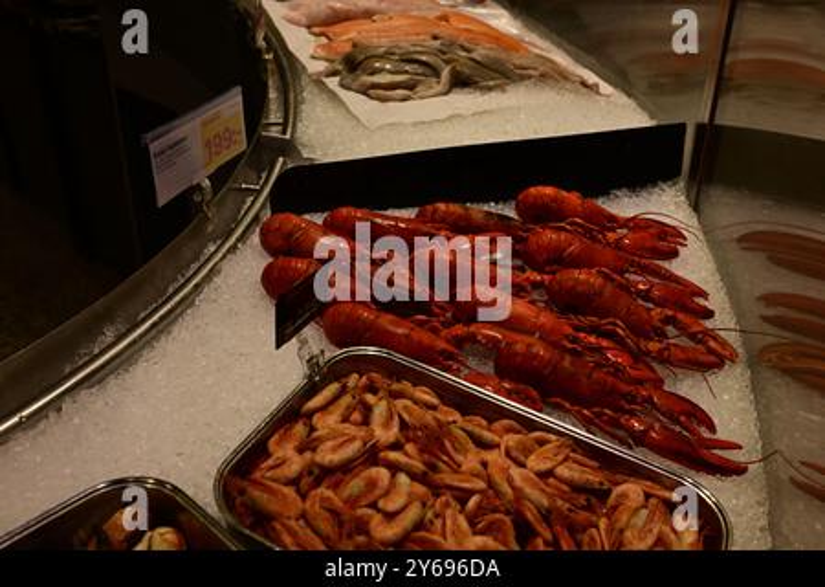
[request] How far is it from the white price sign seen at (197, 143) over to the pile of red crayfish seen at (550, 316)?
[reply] 0.41 m
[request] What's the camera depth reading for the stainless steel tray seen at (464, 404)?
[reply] 1.25 m
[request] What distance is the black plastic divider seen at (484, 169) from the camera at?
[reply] 1.59 m
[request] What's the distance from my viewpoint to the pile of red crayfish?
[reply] 1.38 m
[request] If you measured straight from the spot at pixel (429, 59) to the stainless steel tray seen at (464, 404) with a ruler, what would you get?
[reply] 0.77 m
